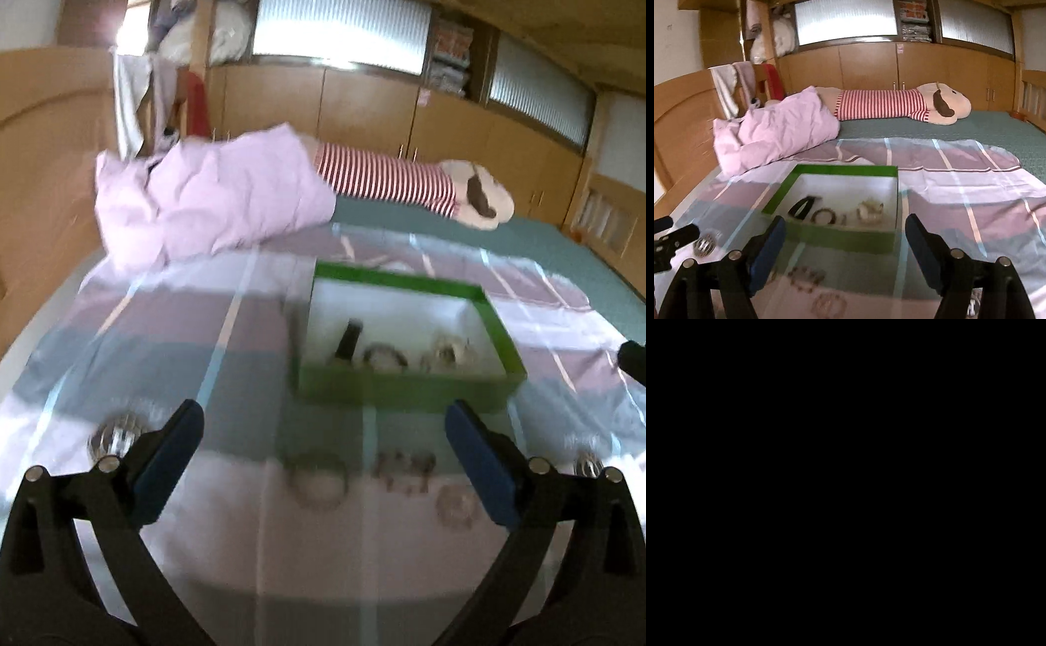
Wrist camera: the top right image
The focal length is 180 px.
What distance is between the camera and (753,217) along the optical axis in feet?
1.395

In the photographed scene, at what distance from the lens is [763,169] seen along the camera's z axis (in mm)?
639

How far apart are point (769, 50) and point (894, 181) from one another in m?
1.226

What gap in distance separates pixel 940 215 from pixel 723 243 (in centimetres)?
52.6

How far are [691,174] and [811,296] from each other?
638 mm

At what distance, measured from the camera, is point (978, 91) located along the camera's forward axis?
1062 millimetres

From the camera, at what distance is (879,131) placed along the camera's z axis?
0.857m

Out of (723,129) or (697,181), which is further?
(723,129)

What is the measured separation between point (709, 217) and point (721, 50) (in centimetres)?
218.5

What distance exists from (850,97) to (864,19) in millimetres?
639

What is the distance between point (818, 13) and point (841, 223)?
1.367 metres

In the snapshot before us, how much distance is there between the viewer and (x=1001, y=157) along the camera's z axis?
0.523m

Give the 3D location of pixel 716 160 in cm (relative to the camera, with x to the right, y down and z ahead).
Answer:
(-58.7, -0.4, 65.2)

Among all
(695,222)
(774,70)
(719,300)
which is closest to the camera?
(719,300)

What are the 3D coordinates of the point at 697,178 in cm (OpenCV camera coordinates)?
(-60.8, 6.6, 54.2)

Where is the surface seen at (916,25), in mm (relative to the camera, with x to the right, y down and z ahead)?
(526, -1073, 1110)

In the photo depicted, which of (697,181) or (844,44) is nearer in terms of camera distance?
(697,181)

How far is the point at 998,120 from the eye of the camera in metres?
0.912

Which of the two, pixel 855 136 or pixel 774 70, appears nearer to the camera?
pixel 855 136

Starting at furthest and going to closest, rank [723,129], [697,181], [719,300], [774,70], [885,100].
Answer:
[774,70]
[885,100]
[723,129]
[697,181]
[719,300]

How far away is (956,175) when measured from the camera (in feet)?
1.607

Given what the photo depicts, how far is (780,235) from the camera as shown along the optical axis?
9.8 cm

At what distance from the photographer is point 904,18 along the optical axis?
3.554 feet
